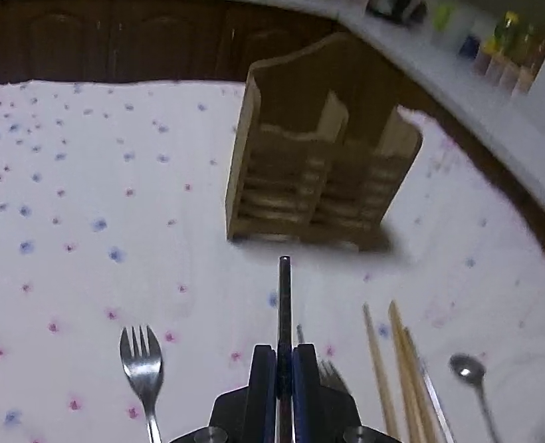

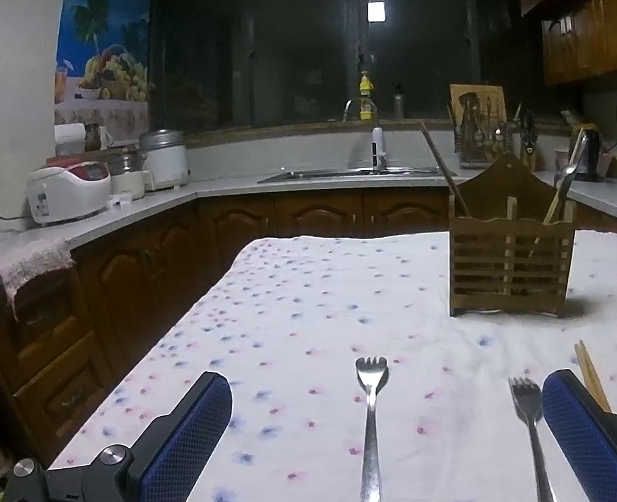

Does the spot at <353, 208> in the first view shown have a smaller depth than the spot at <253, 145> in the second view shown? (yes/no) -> Yes
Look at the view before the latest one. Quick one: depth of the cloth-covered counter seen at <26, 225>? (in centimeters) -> 33.5 centimeters
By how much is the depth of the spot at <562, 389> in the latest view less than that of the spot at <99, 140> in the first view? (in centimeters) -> 37.7 centimeters
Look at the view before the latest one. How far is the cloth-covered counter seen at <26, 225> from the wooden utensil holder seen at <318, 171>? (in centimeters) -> 27.2 centimeters
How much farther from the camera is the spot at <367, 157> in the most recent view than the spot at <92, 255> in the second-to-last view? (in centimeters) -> 162.6 centimeters
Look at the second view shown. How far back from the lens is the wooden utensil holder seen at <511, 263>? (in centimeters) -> 38.9 centimeters
